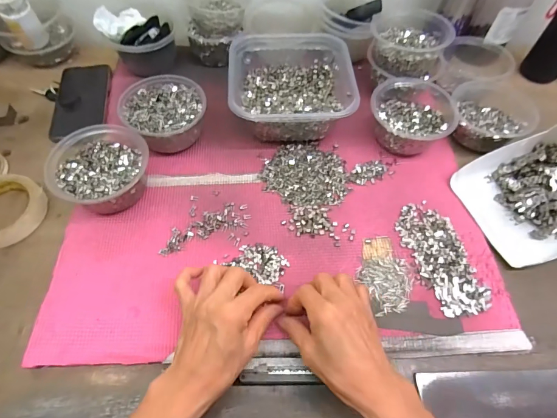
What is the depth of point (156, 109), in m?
0.466
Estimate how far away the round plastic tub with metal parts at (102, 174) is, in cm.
44.3
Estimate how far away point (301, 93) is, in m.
0.484
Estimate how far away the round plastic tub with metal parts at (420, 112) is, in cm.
50.3
